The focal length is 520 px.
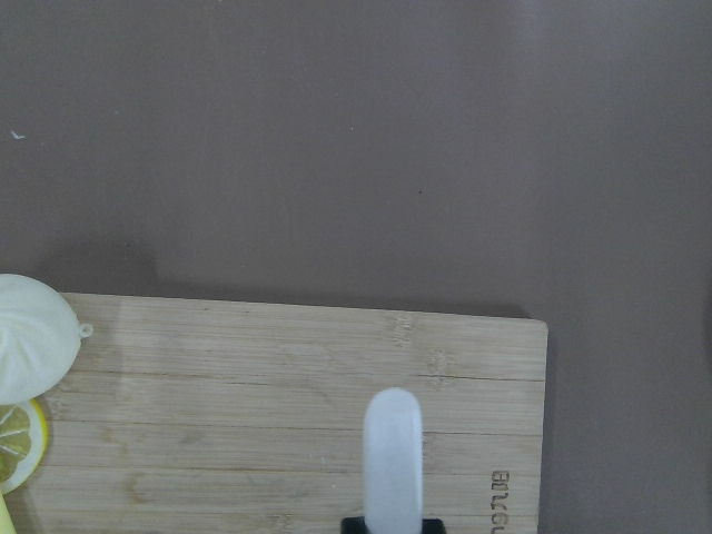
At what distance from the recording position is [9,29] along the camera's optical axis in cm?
27.4

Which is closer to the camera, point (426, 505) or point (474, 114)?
point (426, 505)

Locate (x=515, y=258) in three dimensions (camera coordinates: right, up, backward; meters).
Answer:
(0.095, 0.007, -0.308)

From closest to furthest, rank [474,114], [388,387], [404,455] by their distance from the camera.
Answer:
[404,455] < [388,387] < [474,114]

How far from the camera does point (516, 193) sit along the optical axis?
1.013 feet

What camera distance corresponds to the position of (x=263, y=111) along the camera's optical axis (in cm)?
29.1

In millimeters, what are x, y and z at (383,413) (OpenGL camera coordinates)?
(8, -43, -155)

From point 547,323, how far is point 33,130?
0.307m

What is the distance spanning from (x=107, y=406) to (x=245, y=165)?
145 millimetres

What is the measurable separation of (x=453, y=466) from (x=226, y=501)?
12.2 cm

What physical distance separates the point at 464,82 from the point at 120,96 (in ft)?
0.637

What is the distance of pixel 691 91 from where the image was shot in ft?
1.068

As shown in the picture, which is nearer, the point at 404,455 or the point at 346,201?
the point at 404,455

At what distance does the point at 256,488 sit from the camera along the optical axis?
10.61 inches

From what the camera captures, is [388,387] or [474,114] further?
[474,114]

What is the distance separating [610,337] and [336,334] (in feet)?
0.555

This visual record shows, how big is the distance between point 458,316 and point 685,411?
6.42 inches

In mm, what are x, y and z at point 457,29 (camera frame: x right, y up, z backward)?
(60, 142, -306)

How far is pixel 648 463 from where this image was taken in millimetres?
315

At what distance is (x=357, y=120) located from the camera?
0.975 feet

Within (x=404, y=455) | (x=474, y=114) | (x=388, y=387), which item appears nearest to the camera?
(x=404, y=455)

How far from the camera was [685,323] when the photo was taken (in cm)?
32.1

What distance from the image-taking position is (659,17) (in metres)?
0.324
